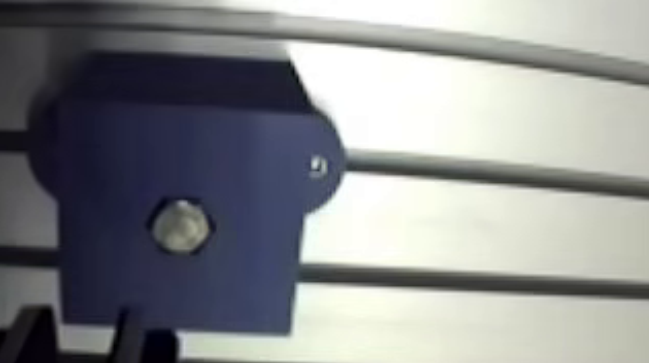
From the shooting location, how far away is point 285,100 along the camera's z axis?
0.24 metres

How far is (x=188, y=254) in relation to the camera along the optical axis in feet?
0.77

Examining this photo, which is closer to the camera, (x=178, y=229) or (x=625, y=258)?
(x=178, y=229)

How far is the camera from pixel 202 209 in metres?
0.23

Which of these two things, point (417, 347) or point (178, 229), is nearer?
point (178, 229)

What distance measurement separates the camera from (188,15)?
282mm

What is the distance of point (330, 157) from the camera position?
0.29 meters

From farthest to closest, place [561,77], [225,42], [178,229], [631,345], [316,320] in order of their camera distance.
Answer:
[631,345]
[316,320]
[561,77]
[225,42]
[178,229]

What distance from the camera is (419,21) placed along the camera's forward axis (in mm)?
288

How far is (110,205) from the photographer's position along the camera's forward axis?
0.23 m

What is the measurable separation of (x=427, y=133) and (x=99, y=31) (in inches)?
5.07

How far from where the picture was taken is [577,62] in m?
0.31

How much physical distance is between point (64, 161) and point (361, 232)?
136 mm

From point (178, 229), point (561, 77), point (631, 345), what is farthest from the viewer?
point (631, 345)

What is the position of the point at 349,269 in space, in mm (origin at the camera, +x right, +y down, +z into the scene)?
(10, 37, 331)

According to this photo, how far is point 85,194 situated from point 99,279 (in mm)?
28

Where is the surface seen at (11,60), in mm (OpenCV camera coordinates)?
(-114, -46, 273)

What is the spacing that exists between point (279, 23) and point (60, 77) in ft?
0.27

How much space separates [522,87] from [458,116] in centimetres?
2.9

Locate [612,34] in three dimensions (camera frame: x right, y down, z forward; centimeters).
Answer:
(11.6, -6.0, 30.0)

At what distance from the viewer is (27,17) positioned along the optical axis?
0.28 metres

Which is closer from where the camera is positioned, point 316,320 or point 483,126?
point 483,126

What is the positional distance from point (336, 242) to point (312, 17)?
9.0 centimetres
